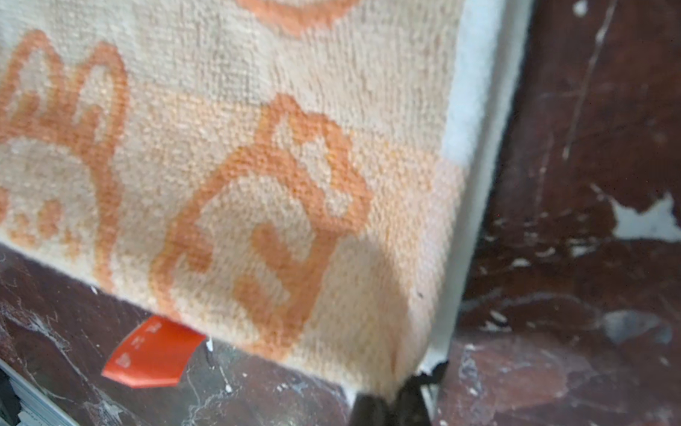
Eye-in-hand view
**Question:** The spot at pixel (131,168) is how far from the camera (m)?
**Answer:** 0.108 meters

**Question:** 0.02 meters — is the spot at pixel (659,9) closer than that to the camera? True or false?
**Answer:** False

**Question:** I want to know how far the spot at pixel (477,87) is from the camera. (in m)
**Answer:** 0.067 meters

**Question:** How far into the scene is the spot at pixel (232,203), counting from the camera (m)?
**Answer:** 0.099 meters

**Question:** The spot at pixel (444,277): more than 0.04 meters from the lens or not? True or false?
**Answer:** True

